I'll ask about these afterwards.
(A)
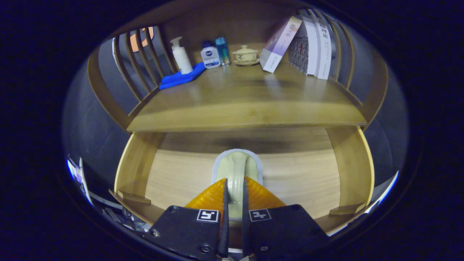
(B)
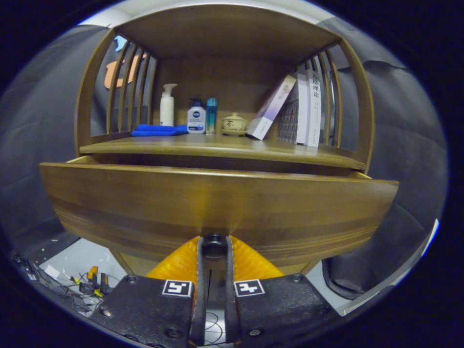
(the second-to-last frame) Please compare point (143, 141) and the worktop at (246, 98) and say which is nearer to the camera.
The worktop at (246, 98).
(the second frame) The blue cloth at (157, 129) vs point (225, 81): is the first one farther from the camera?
No.
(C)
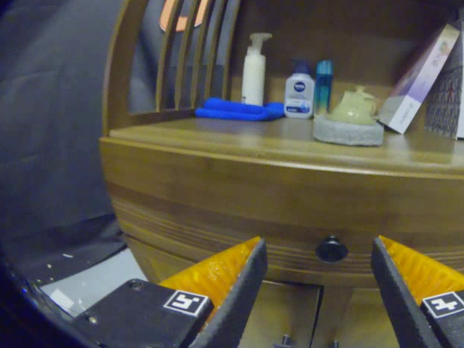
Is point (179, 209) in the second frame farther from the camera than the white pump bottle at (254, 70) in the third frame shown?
No.
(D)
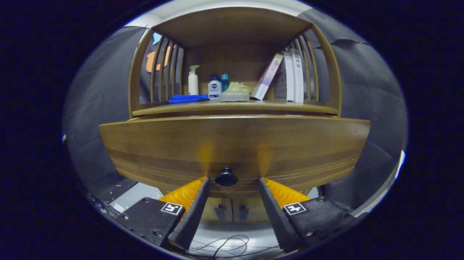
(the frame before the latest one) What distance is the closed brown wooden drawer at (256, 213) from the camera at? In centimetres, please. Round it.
Approximately 20 cm.
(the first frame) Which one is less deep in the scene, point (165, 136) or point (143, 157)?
Point (143, 157).
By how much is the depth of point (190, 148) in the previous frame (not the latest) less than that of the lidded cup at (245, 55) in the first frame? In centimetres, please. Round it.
6 cm.
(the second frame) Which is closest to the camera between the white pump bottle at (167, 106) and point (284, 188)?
Point (284, 188).
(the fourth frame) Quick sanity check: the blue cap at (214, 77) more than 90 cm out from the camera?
No.
